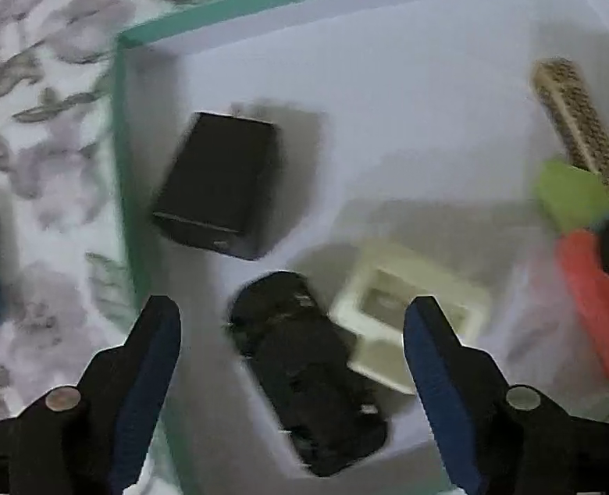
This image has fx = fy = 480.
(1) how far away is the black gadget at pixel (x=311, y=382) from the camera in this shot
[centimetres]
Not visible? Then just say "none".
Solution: 15.9 centimeters
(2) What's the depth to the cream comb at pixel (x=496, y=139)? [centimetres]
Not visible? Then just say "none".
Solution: none
